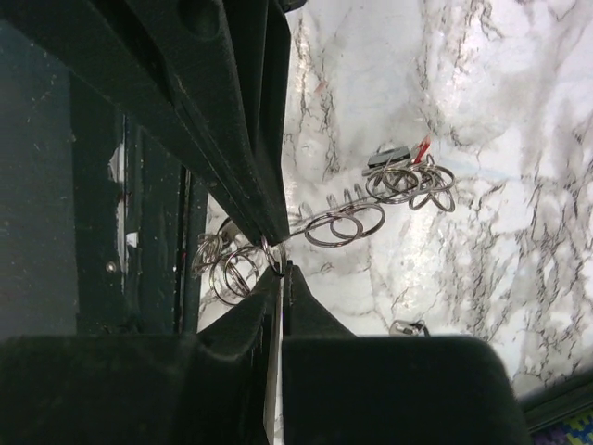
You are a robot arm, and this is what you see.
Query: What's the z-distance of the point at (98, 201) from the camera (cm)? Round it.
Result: It's 37 cm away.
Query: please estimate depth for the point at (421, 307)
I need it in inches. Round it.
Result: That's 13 in.
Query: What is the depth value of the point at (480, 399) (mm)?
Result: Close to 30 mm.
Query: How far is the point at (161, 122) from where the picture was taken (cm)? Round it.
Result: Around 9 cm.
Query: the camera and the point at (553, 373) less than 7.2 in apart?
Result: no
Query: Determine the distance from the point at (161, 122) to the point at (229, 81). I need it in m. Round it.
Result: I get 0.02 m.
